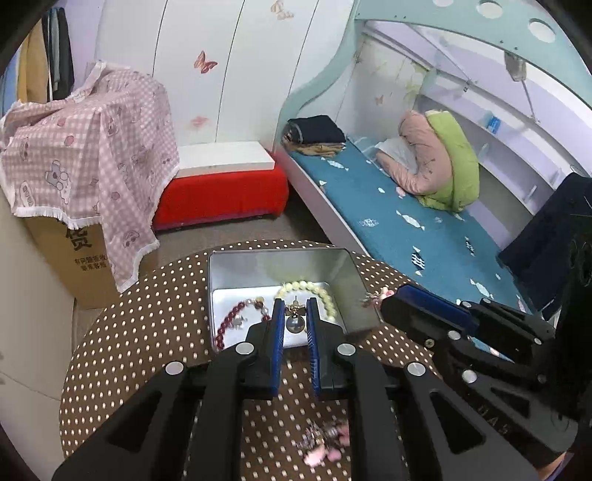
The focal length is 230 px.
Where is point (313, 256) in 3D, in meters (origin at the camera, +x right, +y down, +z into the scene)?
(0.016, 0.009, 0.236)

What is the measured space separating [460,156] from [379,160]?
1.776ft

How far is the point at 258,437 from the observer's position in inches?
5.90

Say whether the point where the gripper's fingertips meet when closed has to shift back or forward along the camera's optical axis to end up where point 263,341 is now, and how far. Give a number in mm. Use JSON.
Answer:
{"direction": "back", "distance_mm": 44}

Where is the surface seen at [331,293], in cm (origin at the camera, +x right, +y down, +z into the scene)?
(4.2, 5.6, 27.4)

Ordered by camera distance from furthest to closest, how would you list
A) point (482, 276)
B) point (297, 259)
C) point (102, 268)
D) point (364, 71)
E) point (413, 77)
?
point (413, 77)
point (364, 71)
point (482, 276)
point (102, 268)
point (297, 259)

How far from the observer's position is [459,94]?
1.125 metres

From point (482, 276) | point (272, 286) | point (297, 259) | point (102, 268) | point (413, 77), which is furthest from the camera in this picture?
point (413, 77)

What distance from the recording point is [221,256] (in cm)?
20.1

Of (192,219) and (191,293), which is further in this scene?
(192,219)

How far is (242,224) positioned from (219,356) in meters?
1.314

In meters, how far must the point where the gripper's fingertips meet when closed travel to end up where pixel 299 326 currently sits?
0.015

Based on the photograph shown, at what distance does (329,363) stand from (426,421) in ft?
0.134

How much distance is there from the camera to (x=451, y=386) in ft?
0.215

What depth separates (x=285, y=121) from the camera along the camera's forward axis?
1267mm

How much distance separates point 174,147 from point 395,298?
1.162 meters

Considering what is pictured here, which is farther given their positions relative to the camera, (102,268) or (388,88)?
(388,88)

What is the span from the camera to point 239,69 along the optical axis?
936 mm

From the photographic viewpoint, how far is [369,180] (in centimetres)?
119.1

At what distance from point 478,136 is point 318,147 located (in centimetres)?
115.9

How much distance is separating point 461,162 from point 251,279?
4.557 feet

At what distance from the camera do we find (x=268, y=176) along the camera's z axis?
1.160m

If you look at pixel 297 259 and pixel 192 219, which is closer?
pixel 297 259

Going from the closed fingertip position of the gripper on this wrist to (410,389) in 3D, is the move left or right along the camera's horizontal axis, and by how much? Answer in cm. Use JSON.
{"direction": "right", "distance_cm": 3.5}

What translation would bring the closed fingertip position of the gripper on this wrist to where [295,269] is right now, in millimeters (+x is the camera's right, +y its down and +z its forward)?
(-1, -11, 117)

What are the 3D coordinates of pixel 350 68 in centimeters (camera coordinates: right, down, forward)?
(34.9, -117.2, 112.3)

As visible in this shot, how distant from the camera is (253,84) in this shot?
1036 mm
